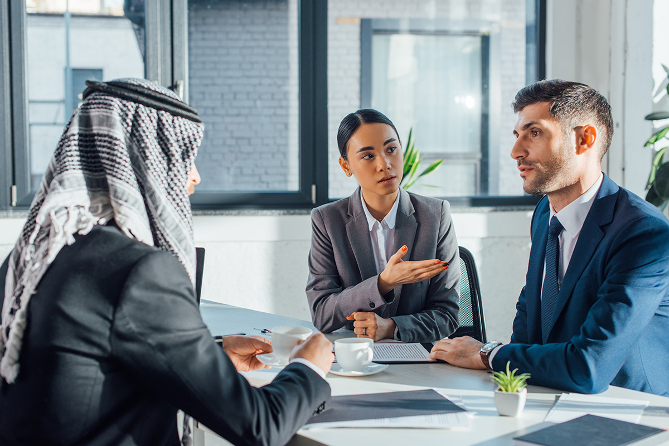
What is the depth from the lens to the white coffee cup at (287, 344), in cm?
136.3
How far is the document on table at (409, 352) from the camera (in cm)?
158.0
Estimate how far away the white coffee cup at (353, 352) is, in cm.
137.4
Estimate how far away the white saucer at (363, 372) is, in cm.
139.9
